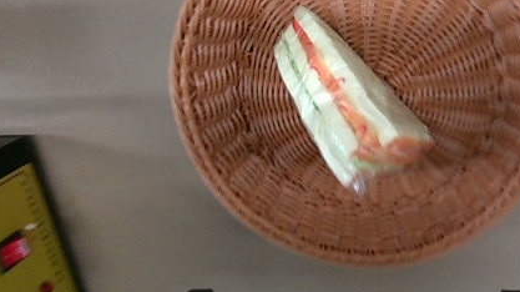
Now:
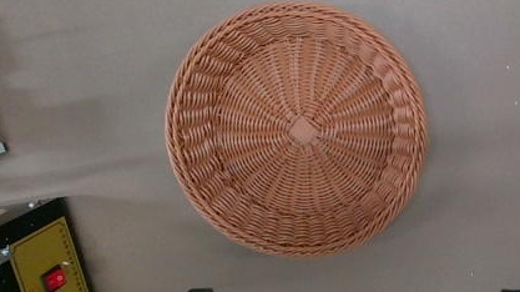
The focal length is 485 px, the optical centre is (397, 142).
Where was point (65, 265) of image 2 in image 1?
[29, 229]
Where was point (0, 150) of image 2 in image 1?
out of view
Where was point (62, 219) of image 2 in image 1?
[27, 166]
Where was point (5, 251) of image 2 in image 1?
out of view
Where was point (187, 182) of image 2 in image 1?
[198, 149]
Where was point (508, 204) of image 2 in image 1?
out of view
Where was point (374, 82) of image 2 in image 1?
[483, 36]
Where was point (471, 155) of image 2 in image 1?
out of view
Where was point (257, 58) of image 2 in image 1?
out of view
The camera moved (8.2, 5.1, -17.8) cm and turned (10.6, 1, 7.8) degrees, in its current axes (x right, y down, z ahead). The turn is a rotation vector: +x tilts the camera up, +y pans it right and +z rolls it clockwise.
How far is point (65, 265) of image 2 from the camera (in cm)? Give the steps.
Match in image 1: (29, 229)
Lens distortion: small
Without the rotation = (29, 229) rotated by (-10.6, -1, -7.8) degrees = (14, 383)
Disparity in y = 383 - 265 = 118 px
Pixels from centre = 383 - 142 = 241 px
Depth = (focal length × move down - pixels from centre × move ahead) / disparity = (485 × 5.1 - 241 × (-17.8)) / 118 = (2473.5 - (-4289.8)) / 118 = 6763.3 / 118 = 57.3 cm
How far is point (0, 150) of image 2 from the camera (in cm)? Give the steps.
Match in image 1: out of view, so can't triangulate
Estimated depth ≈ 57.5 cm
